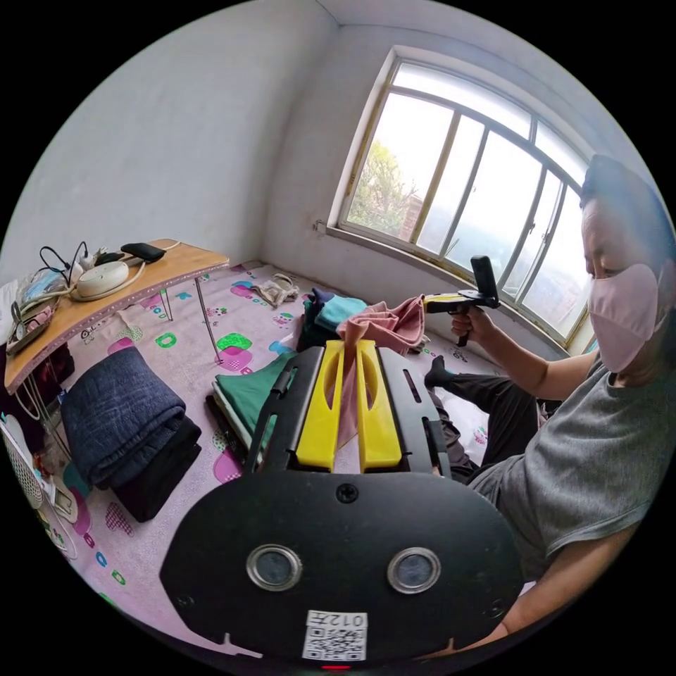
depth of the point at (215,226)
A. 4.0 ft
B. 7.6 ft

A

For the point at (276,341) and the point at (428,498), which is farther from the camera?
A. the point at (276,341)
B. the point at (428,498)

A

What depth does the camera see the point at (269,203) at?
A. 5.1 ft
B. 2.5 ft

A

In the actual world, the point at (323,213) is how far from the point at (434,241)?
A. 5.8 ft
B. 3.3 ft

B

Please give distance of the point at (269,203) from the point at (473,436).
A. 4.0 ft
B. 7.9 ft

B

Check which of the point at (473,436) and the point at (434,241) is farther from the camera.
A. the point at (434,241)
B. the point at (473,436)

A

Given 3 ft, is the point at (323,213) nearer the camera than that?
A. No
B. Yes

A

